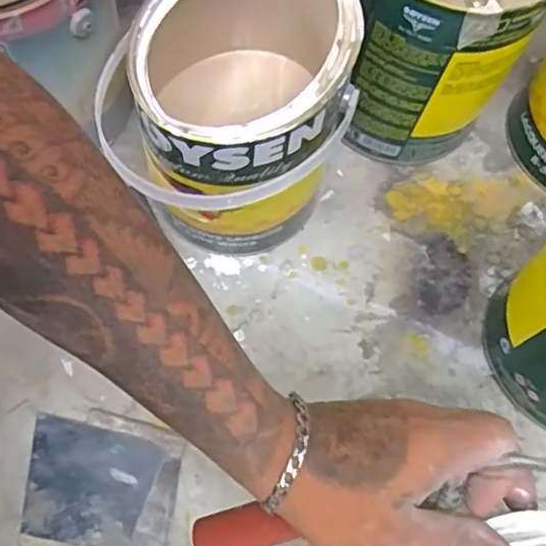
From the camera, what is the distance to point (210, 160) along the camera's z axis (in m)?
0.410

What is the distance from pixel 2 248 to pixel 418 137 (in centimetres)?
45.4

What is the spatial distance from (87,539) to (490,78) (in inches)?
19.39

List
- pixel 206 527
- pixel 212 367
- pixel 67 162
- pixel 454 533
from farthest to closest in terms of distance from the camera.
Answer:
pixel 206 527 → pixel 454 533 → pixel 212 367 → pixel 67 162

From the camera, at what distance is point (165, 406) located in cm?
26.1

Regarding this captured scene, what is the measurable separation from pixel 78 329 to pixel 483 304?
43.8 centimetres

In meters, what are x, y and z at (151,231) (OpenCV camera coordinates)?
(-0.050, -0.017, 0.248)

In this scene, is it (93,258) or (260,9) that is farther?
(260,9)

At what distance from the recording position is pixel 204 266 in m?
0.573

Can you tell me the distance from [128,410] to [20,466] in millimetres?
96

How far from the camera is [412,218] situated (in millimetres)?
607

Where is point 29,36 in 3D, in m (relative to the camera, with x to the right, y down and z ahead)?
(-0.178, -0.173, 0.436)

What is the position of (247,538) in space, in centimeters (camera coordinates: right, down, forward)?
(-1.5, 14.8, 35.0)

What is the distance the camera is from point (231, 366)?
0.268 metres

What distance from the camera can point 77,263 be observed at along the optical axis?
0.217 metres

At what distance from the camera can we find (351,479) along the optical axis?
0.930 feet

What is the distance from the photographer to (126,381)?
10.07 inches

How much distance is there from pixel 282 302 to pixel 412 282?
122 millimetres

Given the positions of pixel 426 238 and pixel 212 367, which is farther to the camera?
pixel 426 238

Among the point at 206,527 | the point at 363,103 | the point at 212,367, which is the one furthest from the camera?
the point at 363,103

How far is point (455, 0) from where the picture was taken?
0.445 meters

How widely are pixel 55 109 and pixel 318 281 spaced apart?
0.391 metres

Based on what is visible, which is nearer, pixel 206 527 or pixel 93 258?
pixel 93 258
